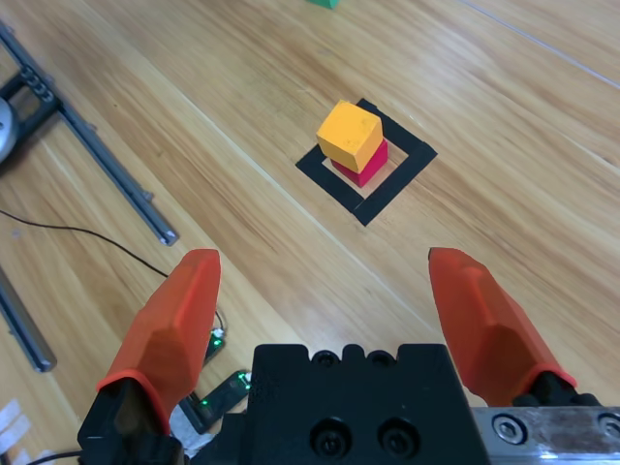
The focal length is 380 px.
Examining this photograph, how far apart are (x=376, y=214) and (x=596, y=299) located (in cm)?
19.8

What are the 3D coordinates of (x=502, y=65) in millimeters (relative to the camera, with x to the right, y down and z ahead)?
(195, -178, 381)

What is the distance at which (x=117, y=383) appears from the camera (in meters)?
0.089

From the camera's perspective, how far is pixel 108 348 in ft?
1.299

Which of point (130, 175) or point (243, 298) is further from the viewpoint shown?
point (130, 175)

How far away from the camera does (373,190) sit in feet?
1.240

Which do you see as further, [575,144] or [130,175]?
[130,175]

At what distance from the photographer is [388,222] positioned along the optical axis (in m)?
0.367

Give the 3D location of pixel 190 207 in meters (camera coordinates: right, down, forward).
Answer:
(-0.131, -0.036, 0.417)

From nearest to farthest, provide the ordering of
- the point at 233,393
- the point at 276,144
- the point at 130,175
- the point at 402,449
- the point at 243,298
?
the point at 402,449
the point at 233,393
the point at 243,298
the point at 276,144
the point at 130,175

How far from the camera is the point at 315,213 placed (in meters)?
0.385

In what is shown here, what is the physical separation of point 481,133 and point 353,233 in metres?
0.160

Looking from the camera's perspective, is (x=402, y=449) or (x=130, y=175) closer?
(x=402, y=449)

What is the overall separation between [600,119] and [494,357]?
1.160 feet

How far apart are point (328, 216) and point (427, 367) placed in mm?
306

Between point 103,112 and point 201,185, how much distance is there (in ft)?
0.604

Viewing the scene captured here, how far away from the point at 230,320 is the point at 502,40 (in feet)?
1.309

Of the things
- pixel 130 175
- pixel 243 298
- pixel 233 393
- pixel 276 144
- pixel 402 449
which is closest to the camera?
pixel 402 449

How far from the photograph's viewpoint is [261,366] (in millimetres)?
81

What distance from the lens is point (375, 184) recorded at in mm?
379

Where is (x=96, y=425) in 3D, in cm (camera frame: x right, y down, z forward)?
(-4.4, 3.8, 7.8)

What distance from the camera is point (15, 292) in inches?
17.25

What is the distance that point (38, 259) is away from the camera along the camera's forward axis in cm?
44.4
